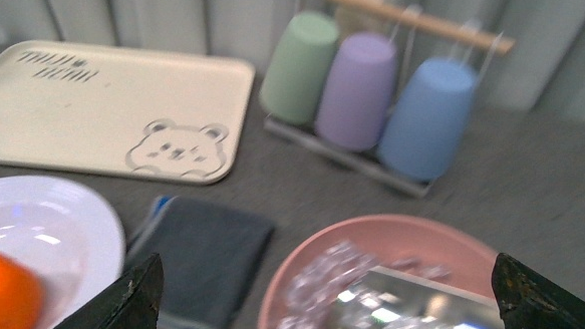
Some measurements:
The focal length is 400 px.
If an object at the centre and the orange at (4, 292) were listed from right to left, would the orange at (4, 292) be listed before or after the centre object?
after
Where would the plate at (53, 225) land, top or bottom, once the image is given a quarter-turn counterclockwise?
bottom
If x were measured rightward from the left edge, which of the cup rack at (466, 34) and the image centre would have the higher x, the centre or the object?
the object
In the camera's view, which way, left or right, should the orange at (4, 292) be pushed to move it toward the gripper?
right
